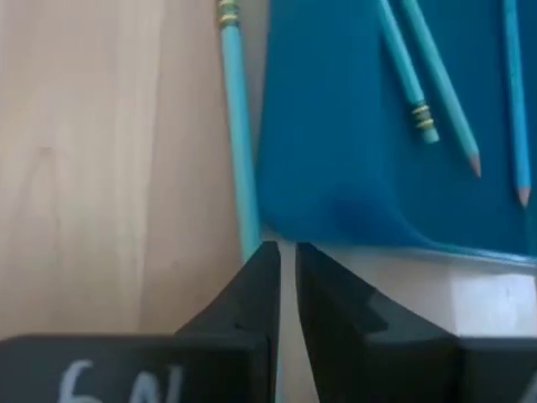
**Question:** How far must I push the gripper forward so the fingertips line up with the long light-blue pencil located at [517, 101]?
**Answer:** Approx. 11.5 cm

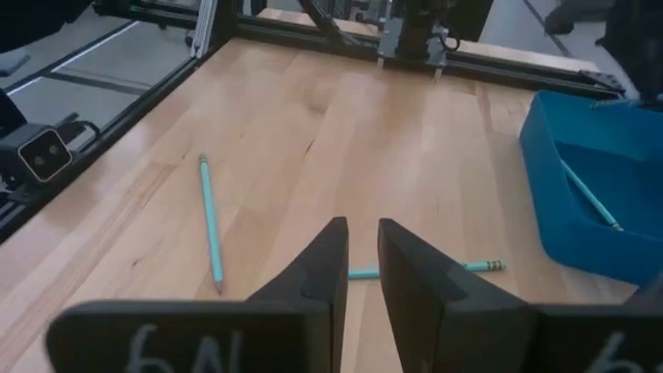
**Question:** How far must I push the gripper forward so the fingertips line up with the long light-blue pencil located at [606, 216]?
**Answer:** Approx. 24.6 cm

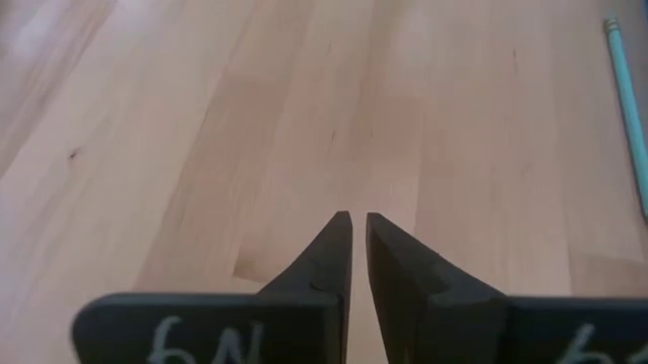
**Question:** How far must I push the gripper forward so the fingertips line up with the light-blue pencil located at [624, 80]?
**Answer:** Approx. 17.2 cm

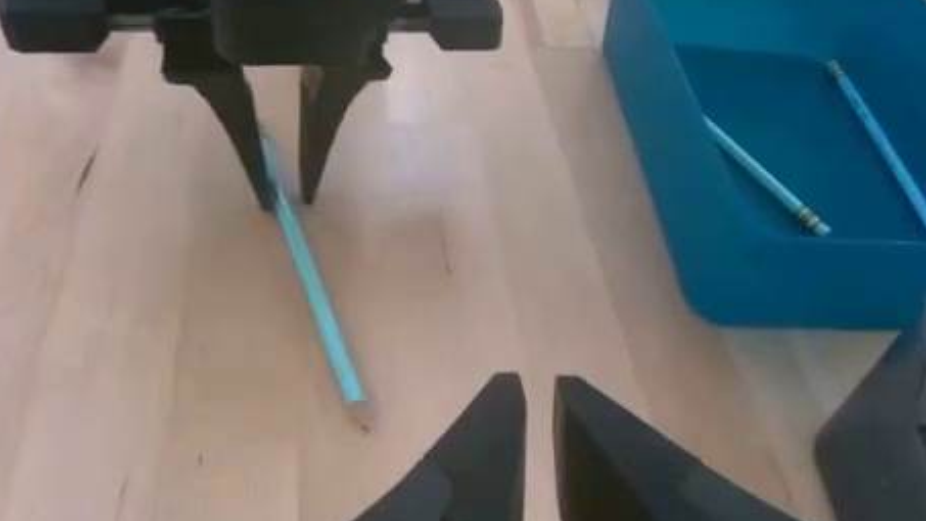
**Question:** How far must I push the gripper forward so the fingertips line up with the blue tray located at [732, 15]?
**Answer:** Approx. 38.1 cm

